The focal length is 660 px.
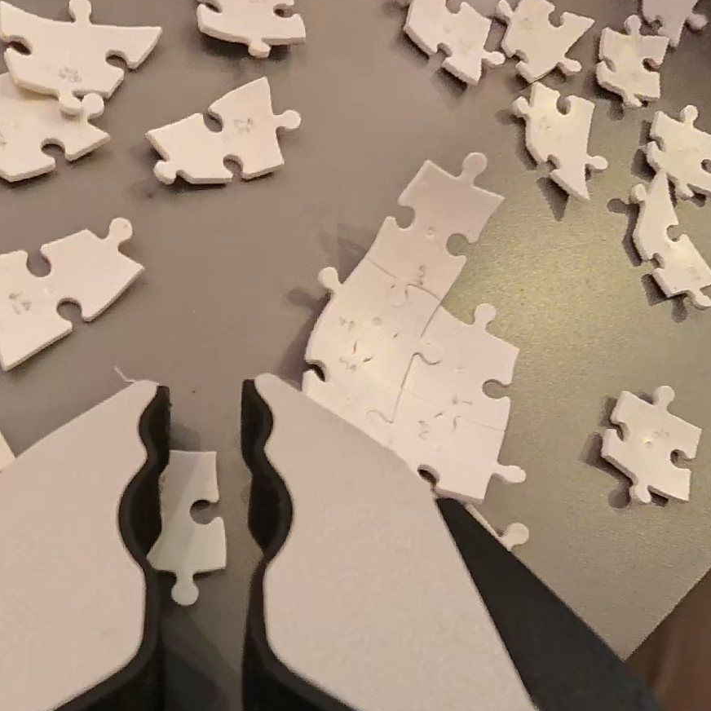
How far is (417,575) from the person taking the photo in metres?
0.083

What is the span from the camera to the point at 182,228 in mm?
164

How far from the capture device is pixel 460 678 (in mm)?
70

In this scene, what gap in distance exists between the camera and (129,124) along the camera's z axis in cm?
16.6

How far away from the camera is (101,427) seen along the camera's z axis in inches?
3.99

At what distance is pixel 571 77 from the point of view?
10.10 inches

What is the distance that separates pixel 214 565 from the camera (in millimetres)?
136

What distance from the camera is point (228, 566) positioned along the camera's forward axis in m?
0.140
